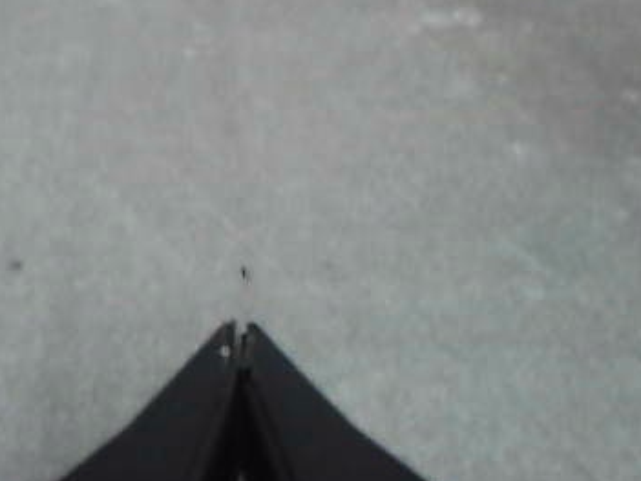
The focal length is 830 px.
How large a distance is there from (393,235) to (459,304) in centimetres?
3.5

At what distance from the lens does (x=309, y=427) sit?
9.7 cm

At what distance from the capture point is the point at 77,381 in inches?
8.98

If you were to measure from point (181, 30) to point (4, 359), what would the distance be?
0.196 meters

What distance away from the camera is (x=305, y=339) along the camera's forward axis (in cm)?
25.1

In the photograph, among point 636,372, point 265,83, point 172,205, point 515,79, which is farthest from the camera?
point 515,79

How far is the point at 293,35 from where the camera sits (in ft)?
1.253

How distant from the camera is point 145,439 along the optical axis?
93 mm

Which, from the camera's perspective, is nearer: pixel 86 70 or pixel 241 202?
pixel 241 202

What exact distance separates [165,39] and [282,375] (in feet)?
0.935

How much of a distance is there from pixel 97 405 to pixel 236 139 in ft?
0.423

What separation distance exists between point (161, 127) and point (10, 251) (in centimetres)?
8.4

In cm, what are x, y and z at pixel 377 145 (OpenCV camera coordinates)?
(2.2, -3.7, 32.8)

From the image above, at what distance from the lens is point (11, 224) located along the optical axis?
0.881 feet

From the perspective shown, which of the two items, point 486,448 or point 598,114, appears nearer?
point 486,448

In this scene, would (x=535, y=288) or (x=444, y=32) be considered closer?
(x=535, y=288)

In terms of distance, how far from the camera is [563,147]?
0.344 metres

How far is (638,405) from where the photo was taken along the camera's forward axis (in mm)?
252

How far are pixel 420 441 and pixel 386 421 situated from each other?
1.0 cm

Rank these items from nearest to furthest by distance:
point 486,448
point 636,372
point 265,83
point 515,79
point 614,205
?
point 486,448 < point 636,372 < point 614,205 < point 265,83 < point 515,79

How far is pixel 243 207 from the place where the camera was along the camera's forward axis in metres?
0.290

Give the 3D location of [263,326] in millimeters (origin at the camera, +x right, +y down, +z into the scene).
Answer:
(-17, 26, 252)

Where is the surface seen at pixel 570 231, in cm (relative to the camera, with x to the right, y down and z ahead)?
(8.8, -0.4, 30.5)
